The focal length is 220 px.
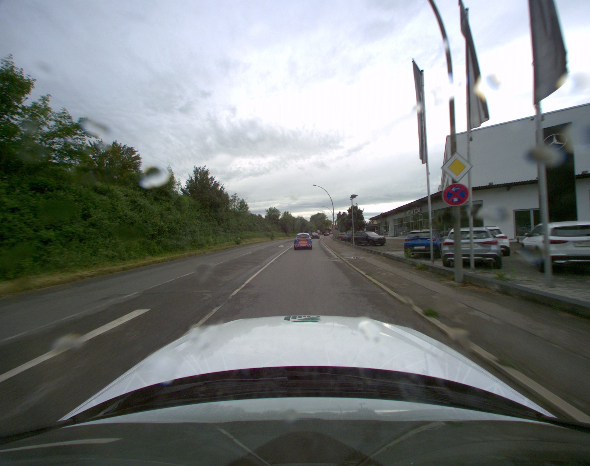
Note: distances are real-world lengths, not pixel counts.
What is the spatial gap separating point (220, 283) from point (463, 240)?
29.2 ft

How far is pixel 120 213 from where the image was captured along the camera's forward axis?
14.5 meters

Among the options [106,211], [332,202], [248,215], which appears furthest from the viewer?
[248,215]

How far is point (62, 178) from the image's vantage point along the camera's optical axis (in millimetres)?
13292

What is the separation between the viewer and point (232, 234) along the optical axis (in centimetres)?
3257

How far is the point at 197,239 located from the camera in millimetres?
20918

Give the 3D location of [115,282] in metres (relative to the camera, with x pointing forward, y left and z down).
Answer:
(7.66, 6.37, 1.73)

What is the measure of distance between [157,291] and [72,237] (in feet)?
30.3

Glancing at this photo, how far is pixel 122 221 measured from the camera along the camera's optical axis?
14.3 meters

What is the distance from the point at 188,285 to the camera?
664 cm

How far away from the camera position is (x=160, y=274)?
8.78 meters

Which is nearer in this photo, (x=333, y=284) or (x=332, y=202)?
(x=333, y=284)

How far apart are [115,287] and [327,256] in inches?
416

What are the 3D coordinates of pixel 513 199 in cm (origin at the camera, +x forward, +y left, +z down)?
(2053, -1995, -299)

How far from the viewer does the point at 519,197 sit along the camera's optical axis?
66.7 feet

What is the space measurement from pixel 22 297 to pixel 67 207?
6.97 m

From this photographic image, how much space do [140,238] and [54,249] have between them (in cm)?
528

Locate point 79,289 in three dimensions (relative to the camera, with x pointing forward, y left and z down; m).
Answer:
(6.83, 6.79, 1.75)

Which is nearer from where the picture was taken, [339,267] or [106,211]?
[339,267]

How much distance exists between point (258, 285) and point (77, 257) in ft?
32.5

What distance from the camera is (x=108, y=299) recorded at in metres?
5.47

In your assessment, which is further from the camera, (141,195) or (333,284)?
(141,195)

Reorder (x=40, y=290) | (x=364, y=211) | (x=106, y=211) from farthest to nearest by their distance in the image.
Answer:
(x=364, y=211), (x=106, y=211), (x=40, y=290)
